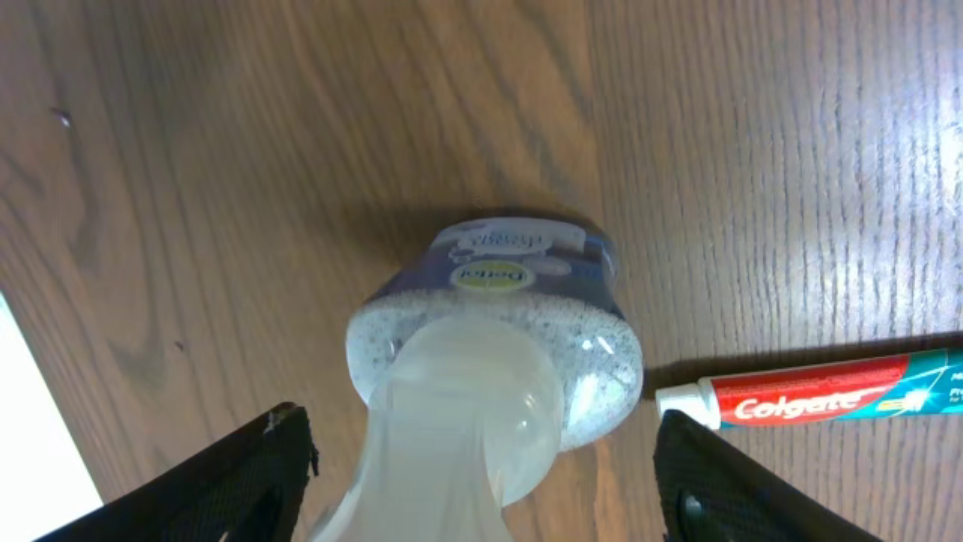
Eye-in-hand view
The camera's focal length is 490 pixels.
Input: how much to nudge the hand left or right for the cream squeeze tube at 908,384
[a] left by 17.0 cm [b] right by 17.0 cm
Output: [b] right by 17.0 cm
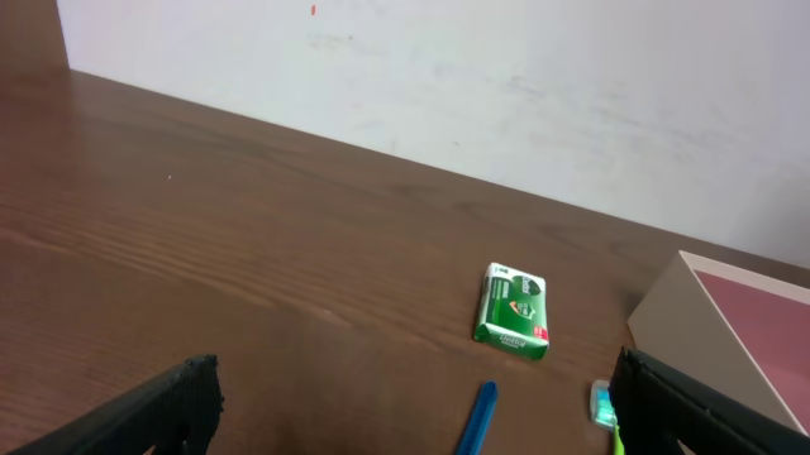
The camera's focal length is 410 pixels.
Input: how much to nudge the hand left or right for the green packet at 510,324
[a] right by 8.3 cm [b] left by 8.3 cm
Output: [a] right by 8.3 cm
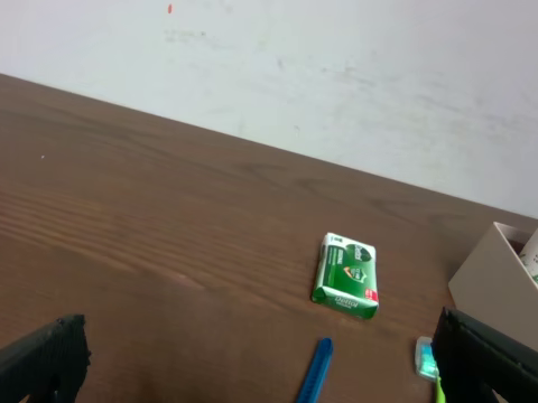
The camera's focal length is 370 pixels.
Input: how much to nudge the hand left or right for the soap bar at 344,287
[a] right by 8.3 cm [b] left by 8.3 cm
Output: [a] right by 8.3 cm
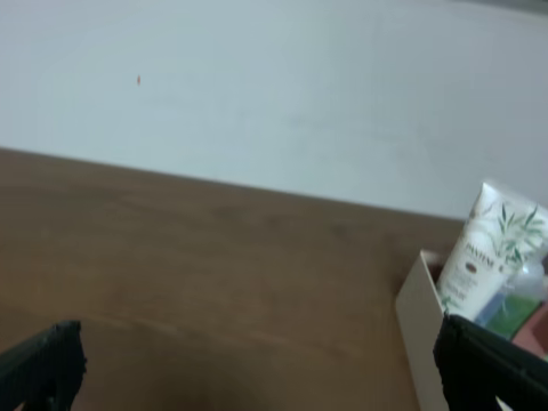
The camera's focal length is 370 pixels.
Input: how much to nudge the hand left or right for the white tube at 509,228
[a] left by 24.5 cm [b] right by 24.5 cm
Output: [b] right by 24.5 cm
